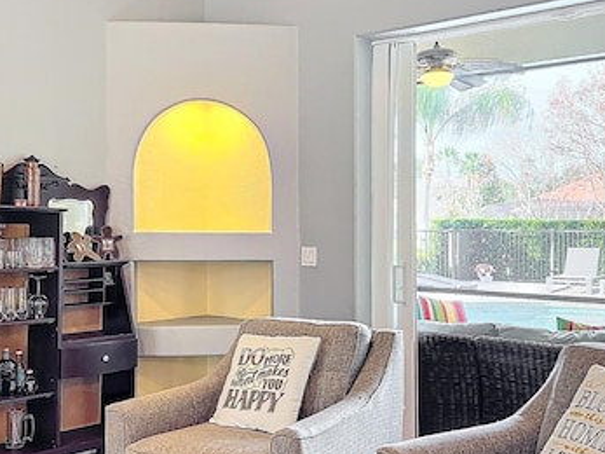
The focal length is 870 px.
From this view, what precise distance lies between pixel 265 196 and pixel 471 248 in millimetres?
1991

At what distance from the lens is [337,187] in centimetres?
481

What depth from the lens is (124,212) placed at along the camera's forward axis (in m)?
4.91

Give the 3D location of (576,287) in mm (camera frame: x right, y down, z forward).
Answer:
(2047, 449, 6531)

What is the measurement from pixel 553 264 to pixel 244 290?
102 inches

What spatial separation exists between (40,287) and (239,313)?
1.27 meters

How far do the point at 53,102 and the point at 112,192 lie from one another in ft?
1.94

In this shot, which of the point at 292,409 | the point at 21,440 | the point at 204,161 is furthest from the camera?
the point at 204,161

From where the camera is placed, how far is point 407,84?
4.71m

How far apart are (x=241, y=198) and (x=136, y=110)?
844 mm

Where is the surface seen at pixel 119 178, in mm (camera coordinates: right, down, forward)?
(-1030, -270, 4895)

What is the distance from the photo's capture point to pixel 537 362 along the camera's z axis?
14.1 ft

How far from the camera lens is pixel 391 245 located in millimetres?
4703

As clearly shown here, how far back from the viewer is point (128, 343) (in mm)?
4651

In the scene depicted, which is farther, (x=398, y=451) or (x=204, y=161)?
(x=204, y=161)

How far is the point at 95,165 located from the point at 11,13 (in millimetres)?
910

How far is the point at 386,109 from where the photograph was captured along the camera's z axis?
469 cm

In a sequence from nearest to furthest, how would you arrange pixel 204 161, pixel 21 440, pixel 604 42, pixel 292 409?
pixel 292 409 < pixel 21 440 < pixel 204 161 < pixel 604 42

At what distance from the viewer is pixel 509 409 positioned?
14.6ft

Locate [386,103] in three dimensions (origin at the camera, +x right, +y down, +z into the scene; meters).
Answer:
(0.45, -0.66, 4.69)

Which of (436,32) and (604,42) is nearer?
(436,32)

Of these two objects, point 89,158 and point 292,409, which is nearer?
point 292,409

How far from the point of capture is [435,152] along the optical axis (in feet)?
20.5
